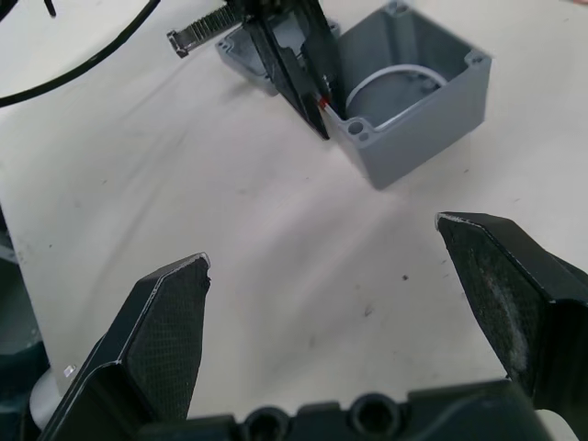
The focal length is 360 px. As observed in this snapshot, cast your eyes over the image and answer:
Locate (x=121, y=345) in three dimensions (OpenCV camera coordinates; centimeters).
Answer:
(-3.1, 2.3, 6.3)

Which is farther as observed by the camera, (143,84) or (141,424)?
(143,84)

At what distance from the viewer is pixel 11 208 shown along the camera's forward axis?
27.6 centimetres

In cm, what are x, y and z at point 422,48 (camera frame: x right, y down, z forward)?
(6.6, -8.7, 18.3)

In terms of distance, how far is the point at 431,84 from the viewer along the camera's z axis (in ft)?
0.602

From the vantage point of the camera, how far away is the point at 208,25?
0.244m

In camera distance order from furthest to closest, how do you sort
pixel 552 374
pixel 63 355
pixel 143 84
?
1. pixel 143 84
2. pixel 63 355
3. pixel 552 374

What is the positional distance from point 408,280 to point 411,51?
0.120 meters

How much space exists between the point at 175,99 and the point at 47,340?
0.603 feet

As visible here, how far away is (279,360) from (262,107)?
6.25 inches

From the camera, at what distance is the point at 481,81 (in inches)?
6.10

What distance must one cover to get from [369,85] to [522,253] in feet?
0.516

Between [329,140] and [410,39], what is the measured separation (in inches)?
2.60

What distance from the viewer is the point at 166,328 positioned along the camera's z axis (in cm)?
7.5

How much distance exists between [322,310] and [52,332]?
6.74 inches

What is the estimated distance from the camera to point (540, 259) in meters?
0.068

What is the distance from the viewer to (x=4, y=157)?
0.307 m

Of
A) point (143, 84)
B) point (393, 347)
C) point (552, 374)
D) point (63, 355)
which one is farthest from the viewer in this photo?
point (143, 84)

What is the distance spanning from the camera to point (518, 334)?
6.8cm

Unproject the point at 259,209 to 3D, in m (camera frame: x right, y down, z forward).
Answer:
(-0.019, -0.004, 0.201)

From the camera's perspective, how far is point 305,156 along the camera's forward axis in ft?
0.674

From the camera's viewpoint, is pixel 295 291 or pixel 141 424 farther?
pixel 295 291

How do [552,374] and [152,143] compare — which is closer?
[552,374]
